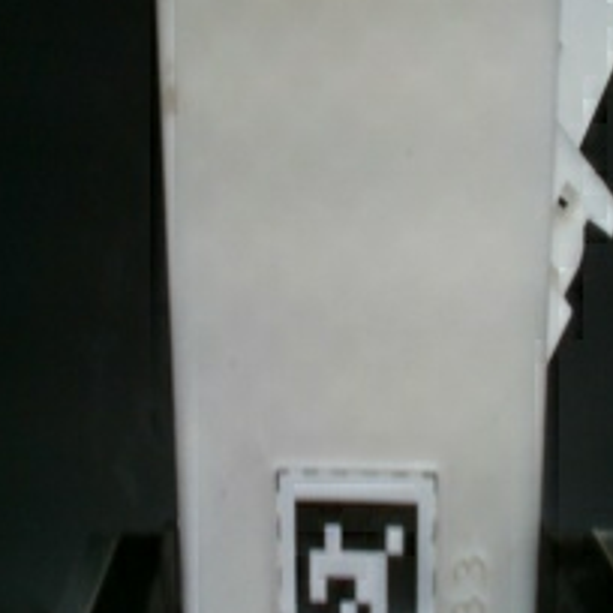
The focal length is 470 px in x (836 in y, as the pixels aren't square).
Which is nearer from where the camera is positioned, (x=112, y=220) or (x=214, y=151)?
(x=214, y=151)

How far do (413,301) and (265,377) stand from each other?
3.3 cm

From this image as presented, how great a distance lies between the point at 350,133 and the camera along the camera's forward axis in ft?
0.320

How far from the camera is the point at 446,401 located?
10.0cm

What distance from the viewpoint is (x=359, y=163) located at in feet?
0.321

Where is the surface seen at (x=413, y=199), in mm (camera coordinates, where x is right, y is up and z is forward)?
(22, 12, 98)

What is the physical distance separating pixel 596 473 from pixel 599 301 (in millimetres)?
53

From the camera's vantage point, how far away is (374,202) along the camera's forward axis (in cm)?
9.8

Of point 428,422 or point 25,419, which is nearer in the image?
point 428,422

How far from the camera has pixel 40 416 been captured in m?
0.289

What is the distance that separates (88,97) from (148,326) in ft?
0.243

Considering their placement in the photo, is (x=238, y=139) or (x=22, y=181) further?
(x=22, y=181)

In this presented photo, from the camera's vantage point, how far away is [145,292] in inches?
10.49

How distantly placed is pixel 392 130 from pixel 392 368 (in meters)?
0.028

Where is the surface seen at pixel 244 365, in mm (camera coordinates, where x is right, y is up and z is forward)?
(-13, -7, 103)

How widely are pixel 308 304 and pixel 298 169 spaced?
0.63 inches

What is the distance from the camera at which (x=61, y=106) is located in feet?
0.844

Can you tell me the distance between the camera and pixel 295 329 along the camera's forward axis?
0.332 ft

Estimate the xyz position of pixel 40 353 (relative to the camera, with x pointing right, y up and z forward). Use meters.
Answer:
(-0.154, -0.015, 0.282)

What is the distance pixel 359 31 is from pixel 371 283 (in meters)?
0.029

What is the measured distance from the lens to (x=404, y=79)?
9.6cm
